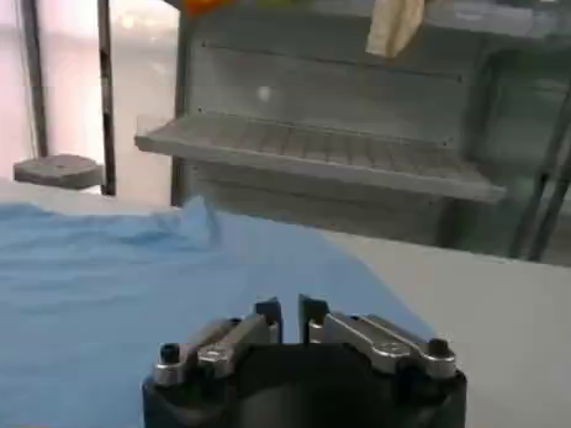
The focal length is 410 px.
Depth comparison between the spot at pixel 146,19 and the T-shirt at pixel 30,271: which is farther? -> The spot at pixel 146,19
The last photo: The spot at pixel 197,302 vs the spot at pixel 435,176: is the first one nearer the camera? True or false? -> True
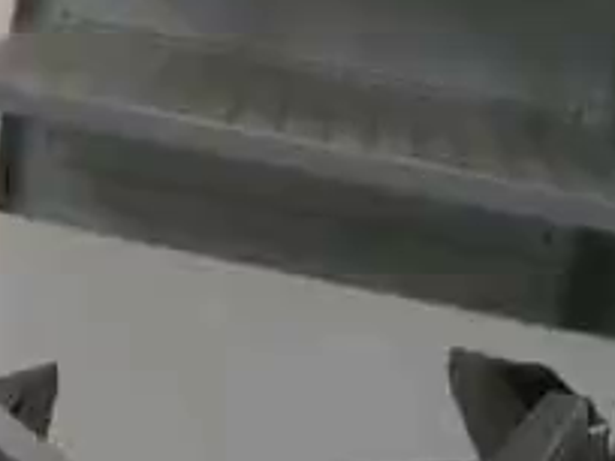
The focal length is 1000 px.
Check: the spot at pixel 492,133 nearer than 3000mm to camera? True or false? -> True
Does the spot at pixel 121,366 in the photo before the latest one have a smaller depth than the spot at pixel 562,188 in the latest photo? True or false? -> True
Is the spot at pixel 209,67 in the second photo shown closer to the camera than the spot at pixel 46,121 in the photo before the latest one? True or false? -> True
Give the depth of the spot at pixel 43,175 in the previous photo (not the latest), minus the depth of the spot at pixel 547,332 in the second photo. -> 744mm
